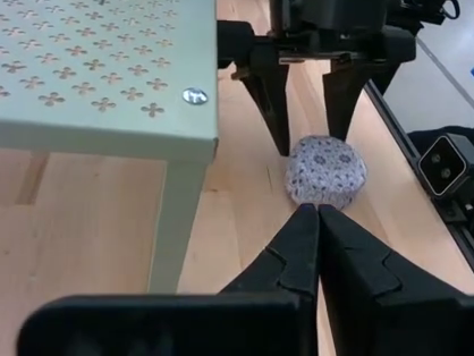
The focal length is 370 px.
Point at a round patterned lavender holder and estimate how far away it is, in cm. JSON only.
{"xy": [324, 169], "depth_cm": 28.1}
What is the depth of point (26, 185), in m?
0.25
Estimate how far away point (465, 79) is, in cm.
234.2
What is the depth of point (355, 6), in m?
0.23
